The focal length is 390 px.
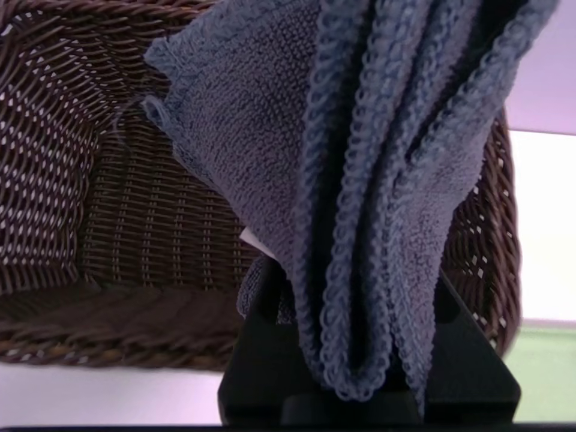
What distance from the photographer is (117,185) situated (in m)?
0.30

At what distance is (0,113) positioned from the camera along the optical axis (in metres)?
0.23

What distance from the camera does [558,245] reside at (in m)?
0.30

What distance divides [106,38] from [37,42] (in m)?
0.04

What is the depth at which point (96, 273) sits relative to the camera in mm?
277

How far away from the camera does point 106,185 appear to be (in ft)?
0.98

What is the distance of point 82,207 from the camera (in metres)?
0.29

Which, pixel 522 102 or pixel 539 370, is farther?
pixel 522 102

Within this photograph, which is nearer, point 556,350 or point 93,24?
point 93,24

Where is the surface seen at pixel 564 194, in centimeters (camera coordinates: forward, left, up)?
(31.2, -23.4, 1.9)

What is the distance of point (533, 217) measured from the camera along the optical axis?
0.30 metres

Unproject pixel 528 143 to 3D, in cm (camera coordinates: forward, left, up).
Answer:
(32.9, -21.3, 6.4)

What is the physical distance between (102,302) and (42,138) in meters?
0.12

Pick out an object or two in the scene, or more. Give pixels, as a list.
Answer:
- grey-blue cloth (345, 180)

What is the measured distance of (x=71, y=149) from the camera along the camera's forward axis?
0.937ft

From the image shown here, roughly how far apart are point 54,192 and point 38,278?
0.06m

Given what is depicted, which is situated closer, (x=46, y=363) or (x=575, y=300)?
(x=46, y=363)

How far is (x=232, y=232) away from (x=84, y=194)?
11.3 cm
